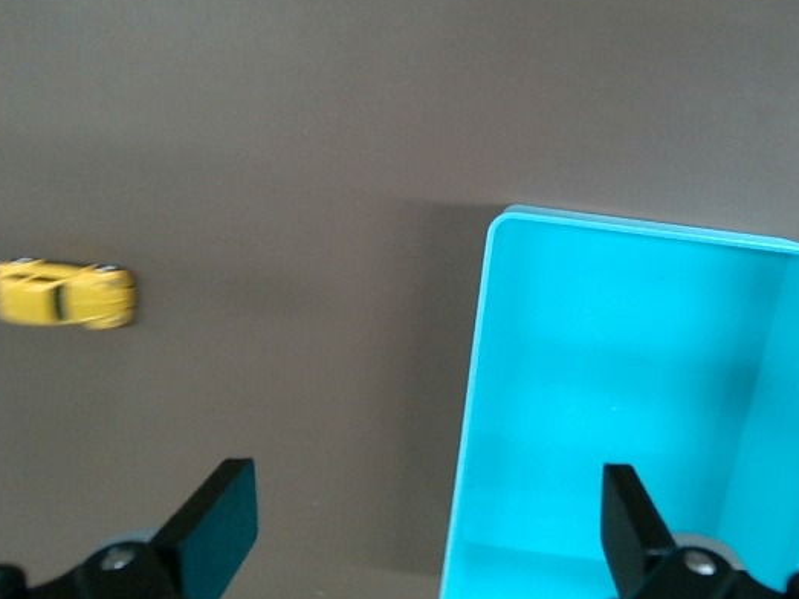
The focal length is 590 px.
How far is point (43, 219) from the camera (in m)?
0.460
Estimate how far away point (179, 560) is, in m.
0.113
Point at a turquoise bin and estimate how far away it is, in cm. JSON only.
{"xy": [694, 356], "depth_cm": 46.1}
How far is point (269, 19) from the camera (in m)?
0.419
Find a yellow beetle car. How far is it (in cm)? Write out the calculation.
Position in the image: (29, 289)
Endpoints: (57, 325), (62, 262)
Apparent span = √((62 − 57)² + (325 − 262)²) = 63 px
Real span ≈ 4.9 cm
Depth = focal length × real span / apparent span = 590 × 4.9 / 63 = 45.9 cm
